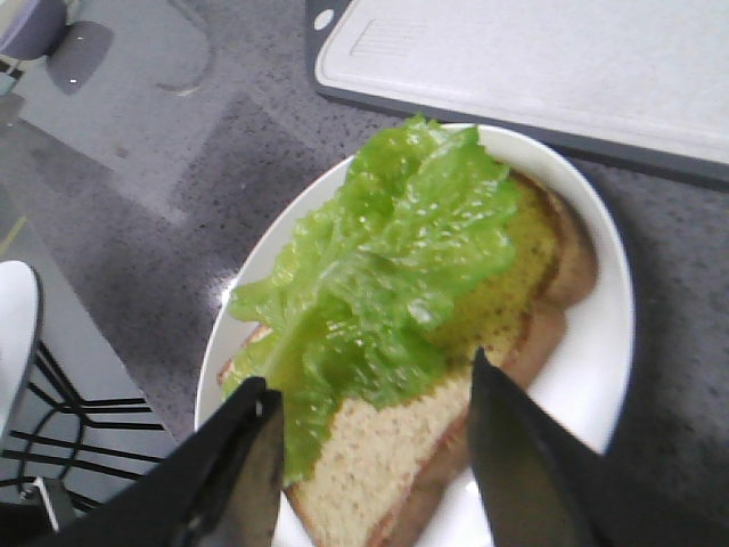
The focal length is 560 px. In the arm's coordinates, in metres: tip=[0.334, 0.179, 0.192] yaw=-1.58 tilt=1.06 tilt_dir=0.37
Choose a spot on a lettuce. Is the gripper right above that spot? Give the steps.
Lettuce: pixel (387, 262)
Going straight down, the gripper lands at: (375, 414)
Error right in the image ≈ -0.019 m, after correcting for the viewing angle (in raw pixels, the point is right of the landing spot)
Error up in the image ≈ 0.065 m
Image right, in the arm's axes = (cos(yaw), sin(yaw)) = (cos(-1.58), sin(-1.58)) = (-0.009, -1.000)
Image up, in the arm's axes = (-sin(yaw), cos(yaw)) = (1.000, -0.009)
Move = error right × image right + error up × image up = -0.019 × (-0.009, -1.000) + 0.065 × (1.000, -0.009) = (0.065, 0.018) m
Goal = tip + move = (0.334, 0.179) + (0.065, 0.018) = (0.399, 0.197) m
Distance to move = √(0.065² + 0.018²) = 0.067 m
Lined up (within 0.02 m)? 0.067 ≥ 0.02, so no
